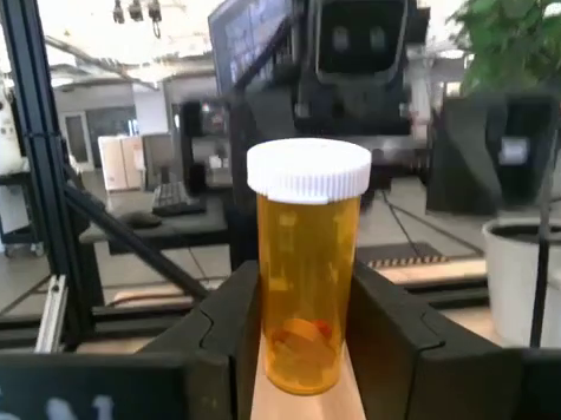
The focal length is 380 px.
Where along the depth axis is the spot at (105, 59), counting from the camera in metres? Reply in plain English. Seen from the camera, the spot at (105, 59) lies at a depth of 4.23 meters.
The spot at (272, 281) — depth in metres? Reply in plain English. The distance between the camera and the spot at (272, 281) comes out to 0.08 meters.
For the log: distance between the upright orange bottle at pixel (310, 271) and the spot at (116, 98) in metres? Reply in plain English. The distance of the upright orange bottle at pixel (310, 271) from the spot at (116, 98) is about 4.83 meters.
